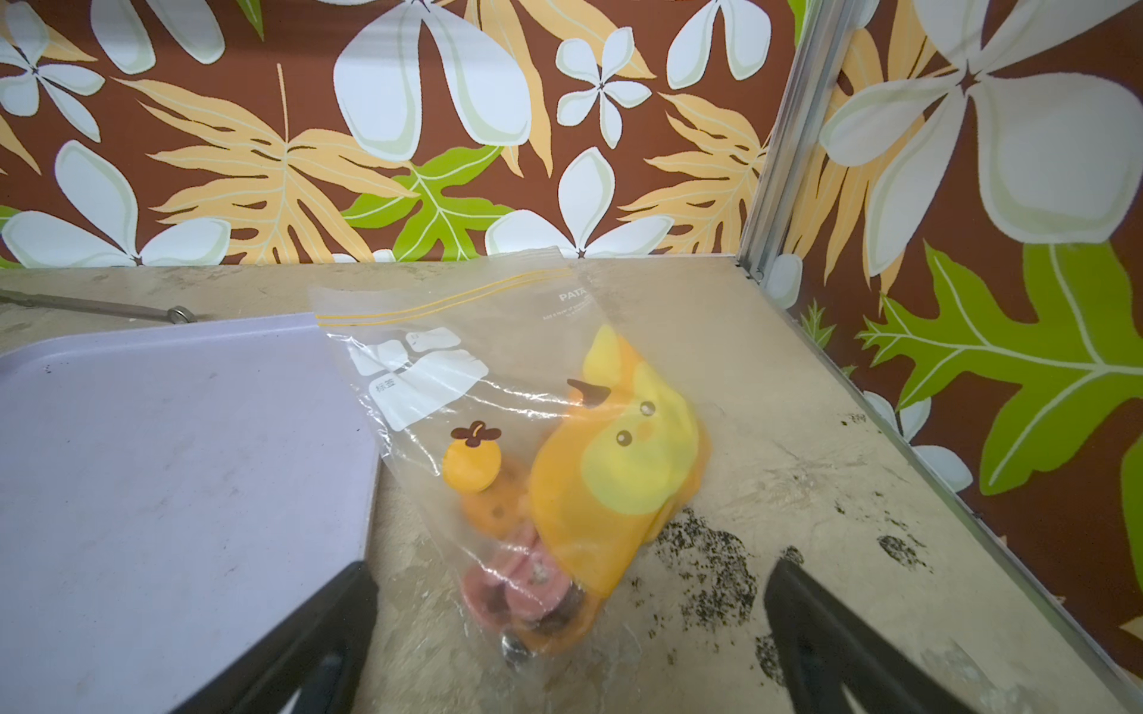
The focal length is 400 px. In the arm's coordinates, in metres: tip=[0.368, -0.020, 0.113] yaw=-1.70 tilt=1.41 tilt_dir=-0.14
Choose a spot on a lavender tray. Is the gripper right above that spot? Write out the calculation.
Lavender tray: at (173, 463)
Where the gripper would land: below the image
Offset right in the image ~ -0.229 m
Offset up in the image ~ 0.106 m
Image right, in the arm's axes = (cos(yaw), sin(yaw)) = (cos(-1.70), sin(-1.70)) = (-0.129, -0.992)
Image up, in the arm's axes = (-sin(yaw), cos(yaw)) = (0.992, -0.129)
Move = offset right * image right + offset up * image up = -0.229 * (-0.129, -0.992) + 0.106 * (0.992, -0.129) = (0.135, 0.213) m
Target = tip + move = (0.368, -0.020) + (0.135, 0.213) = (0.503, 0.193) m
Distance to move = sqrt(0.135**2 + 0.213**2) = 0.252 m
Lined up (within 0.02 m)? 0.252 >= 0.02, so no
